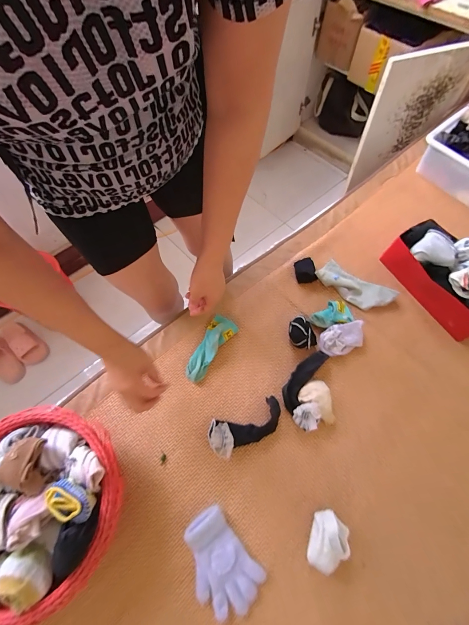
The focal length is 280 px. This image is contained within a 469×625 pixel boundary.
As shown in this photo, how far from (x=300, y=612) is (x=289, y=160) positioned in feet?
6.133

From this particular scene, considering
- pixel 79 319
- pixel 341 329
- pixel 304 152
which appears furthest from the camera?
pixel 304 152

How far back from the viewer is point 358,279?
73.1 centimetres

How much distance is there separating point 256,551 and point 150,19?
69.0 cm

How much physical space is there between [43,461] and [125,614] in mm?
286

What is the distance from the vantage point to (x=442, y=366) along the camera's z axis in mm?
647

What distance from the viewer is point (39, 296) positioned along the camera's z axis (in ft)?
1.247

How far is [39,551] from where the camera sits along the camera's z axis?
407 millimetres

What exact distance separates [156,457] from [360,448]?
40.2 centimetres

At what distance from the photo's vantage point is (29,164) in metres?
0.356

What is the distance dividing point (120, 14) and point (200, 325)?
0.528 meters

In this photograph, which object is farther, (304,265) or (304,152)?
(304,152)

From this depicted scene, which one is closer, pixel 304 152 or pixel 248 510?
pixel 248 510

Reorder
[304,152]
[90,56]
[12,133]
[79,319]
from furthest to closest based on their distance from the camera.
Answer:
[304,152]
[79,319]
[12,133]
[90,56]

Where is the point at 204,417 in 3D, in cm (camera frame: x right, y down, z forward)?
(-6.2, 21.9, 58.1)

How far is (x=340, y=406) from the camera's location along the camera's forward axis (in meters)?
0.591

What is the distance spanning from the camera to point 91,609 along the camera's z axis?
0.456 metres

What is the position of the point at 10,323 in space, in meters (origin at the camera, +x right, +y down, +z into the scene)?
(-0.873, 0.044, 1.089)

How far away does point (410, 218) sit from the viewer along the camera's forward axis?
0.815m

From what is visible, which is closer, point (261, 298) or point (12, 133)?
point (12, 133)

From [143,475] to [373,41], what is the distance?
1.645 meters

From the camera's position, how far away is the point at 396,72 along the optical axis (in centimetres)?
90.8

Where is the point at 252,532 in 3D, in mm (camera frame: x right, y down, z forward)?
(32, 394, 498)
